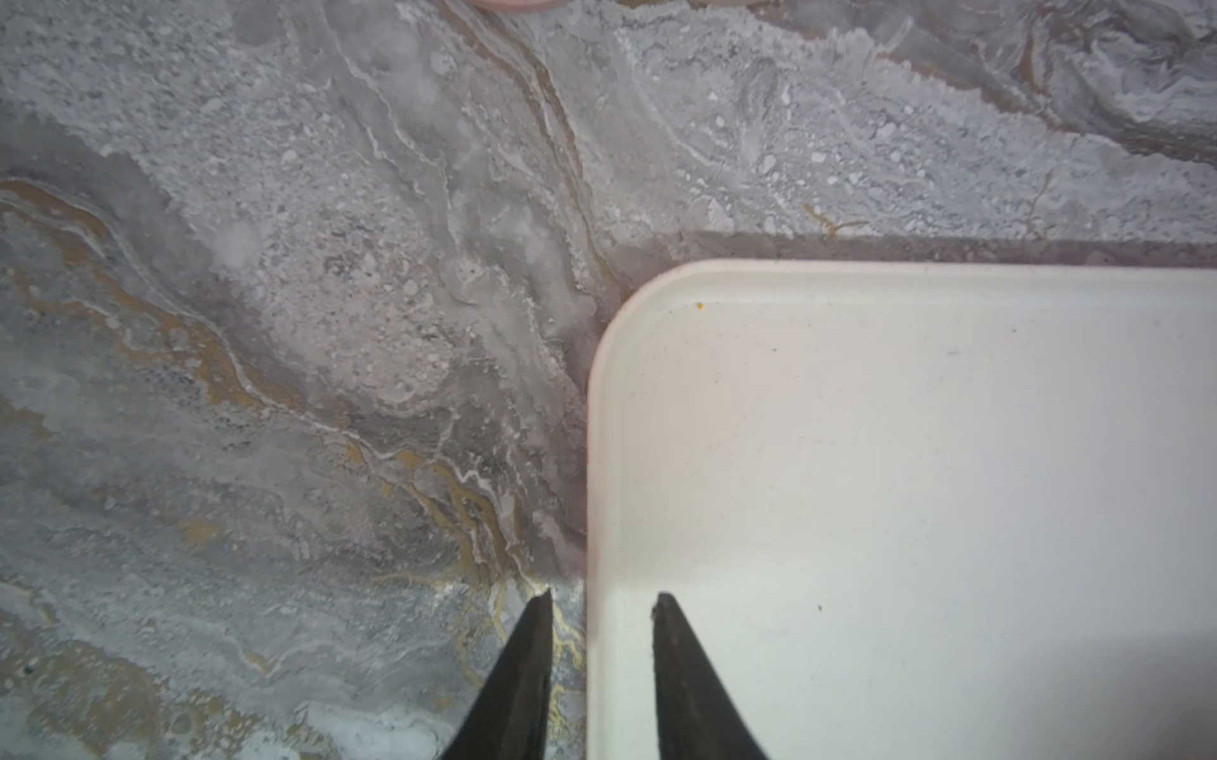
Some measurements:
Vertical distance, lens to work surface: 12.5 cm
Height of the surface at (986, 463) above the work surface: 0.0 cm
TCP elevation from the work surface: 3.5 cm
